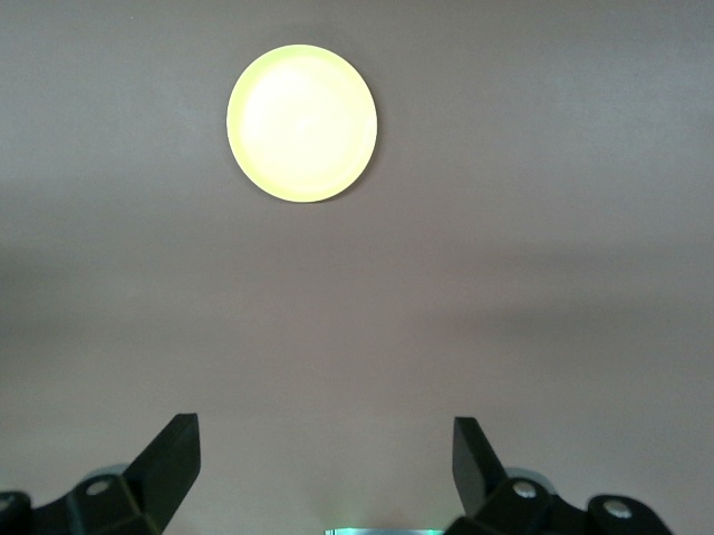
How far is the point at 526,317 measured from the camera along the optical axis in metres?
0.594

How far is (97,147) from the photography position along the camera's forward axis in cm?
55.8

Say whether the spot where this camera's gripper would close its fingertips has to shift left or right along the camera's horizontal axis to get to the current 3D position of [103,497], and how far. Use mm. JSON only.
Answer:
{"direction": "left", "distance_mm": 50}

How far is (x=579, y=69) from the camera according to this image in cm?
51.5

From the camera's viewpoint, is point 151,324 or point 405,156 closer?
point 405,156

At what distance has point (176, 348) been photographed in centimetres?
62.5

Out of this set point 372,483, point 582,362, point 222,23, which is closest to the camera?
point 222,23

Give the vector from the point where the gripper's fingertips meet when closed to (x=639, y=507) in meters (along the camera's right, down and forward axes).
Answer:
(0.073, -0.006, -0.068)

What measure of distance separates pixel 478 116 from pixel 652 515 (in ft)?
1.662

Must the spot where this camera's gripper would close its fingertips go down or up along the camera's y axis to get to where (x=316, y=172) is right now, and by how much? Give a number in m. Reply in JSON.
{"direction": "up", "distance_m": 0.184}

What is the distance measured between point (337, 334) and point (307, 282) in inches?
3.40

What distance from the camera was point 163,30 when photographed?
52.0cm

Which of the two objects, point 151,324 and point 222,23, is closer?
point 222,23

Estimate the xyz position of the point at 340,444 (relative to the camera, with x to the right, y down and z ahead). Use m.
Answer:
(-0.029, 0.266, 0.655)

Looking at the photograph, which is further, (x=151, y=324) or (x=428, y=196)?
(x=151, y=324)

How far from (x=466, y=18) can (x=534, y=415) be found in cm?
54.3

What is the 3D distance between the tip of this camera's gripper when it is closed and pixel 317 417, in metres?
0.510

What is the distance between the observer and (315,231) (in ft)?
1.887

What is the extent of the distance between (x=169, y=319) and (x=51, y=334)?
181mm

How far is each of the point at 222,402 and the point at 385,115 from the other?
47.1 cm

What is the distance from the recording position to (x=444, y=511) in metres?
0.679

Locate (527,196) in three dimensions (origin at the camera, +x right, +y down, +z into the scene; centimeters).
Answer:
(21.5, -9.3, 55.4)

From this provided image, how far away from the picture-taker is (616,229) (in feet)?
1.836

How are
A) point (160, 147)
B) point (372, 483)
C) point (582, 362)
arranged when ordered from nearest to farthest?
point (160, 147) < point (582, 362) < point (372, 483)

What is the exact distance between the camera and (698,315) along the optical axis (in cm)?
58.5

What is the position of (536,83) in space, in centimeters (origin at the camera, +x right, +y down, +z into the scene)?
(21.4, -22.6, 52.0)

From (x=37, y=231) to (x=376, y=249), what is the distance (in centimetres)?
46.7
